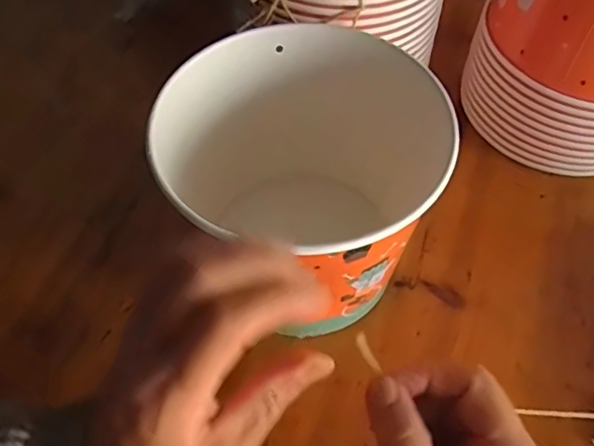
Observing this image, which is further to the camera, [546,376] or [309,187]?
[309,187]

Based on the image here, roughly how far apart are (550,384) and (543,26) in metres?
0.24

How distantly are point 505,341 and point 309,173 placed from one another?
0.18 m

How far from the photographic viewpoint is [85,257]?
42.4 centimetres

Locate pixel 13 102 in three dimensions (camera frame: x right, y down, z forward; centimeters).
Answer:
(-25.0, -10.6, 50.2)

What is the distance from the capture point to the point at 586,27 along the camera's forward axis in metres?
0.36

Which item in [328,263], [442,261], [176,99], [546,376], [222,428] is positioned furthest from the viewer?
[442,261]

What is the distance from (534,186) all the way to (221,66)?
0.868 feet

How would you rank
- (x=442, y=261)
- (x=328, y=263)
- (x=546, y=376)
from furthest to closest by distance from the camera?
(x=442, y=261) > (x=546, y=376) > (x=328, y=263)

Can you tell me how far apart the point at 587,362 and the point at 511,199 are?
133 millimetres

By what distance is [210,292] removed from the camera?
199mm

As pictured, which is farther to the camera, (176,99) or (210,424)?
(176,99)

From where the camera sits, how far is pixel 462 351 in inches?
14.61

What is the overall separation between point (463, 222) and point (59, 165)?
0.33 meters

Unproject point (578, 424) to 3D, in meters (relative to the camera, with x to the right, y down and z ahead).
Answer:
(0.171, 0.122, 0.346)

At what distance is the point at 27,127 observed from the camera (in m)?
0.49

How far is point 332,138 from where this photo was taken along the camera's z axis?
410mm

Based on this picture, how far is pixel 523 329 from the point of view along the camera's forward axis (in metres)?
0.38

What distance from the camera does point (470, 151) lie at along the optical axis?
0.46 m

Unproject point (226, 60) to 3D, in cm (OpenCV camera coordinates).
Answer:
(-4.2, -9.8, 34.4)

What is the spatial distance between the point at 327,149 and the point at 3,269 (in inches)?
9.63

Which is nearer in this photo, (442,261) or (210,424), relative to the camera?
(210,424)

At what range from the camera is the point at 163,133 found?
311mm
